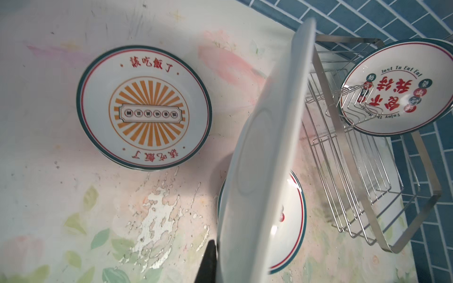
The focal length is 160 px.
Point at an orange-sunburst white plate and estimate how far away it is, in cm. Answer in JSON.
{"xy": [145, 111], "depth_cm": 24.0}
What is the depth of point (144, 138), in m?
0.234
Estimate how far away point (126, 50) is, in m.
0.236
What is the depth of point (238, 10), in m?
0.397
